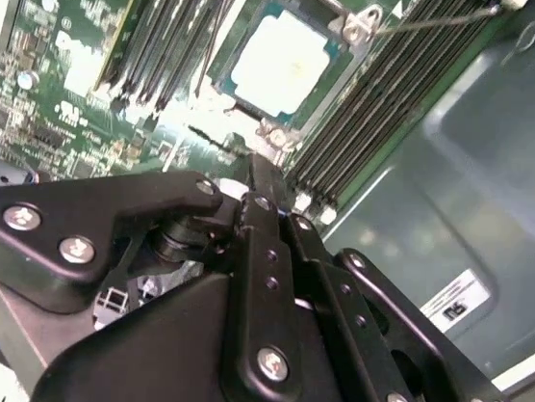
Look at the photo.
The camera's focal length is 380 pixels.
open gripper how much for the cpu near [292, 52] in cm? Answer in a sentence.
That'd be about 4.4 centimeters.

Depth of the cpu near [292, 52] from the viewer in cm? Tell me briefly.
Depth: 20.6 centimeters.

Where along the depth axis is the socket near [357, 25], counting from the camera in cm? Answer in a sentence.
The depth is 20.0 centimeters.

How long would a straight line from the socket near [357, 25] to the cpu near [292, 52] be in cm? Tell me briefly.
3.7 centimeters or so.

